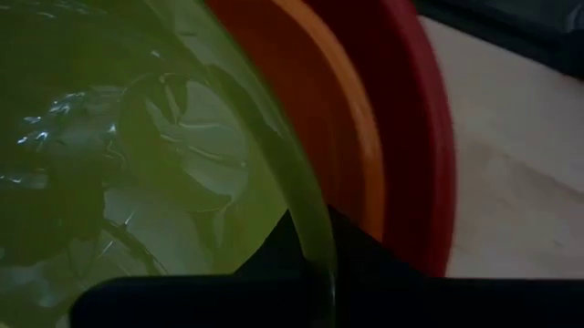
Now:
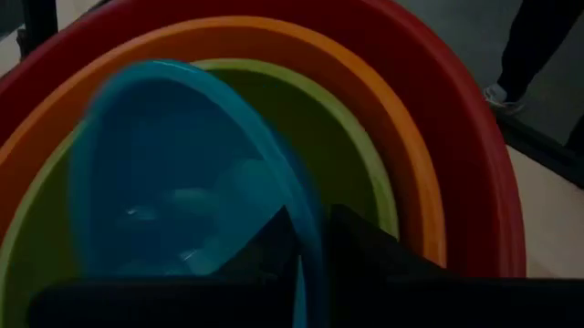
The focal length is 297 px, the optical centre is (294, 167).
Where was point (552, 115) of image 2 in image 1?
out of view
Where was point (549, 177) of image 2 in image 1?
[533, 70]
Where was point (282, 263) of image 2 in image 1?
on the gripper
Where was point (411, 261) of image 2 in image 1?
on the gripper
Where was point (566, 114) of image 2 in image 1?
out of view
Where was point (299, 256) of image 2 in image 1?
on the gripper
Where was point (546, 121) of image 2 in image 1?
out of view
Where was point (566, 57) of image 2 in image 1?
out of view
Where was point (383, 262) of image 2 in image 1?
on the gripper
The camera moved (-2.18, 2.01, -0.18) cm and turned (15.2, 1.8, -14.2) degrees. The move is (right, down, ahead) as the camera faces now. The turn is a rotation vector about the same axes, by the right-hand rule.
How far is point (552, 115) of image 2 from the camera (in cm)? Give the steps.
In image 1: out of view, so can't triangulate
Depth ≈ 91.5 cm
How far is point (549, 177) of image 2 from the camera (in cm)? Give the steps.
In image 1: (533, 70)
Lens distortion: small
With the camera's turn undone = (533, 70) rotated by (-15.2, -1.8, 14.2) degrees = (519, 209)
Shift in y = 209 - 177 = 32 px
Pixels from centre = 209 - 167 = 42 px
Depth = (focal length × move down - pixels from centre × move ahead) / shift = (297 × 2.01 - 42 × (-0.18)) / 32 = (596.97 - (-7.56)) / 32 = 604.53 / 32 = 18.9 cm
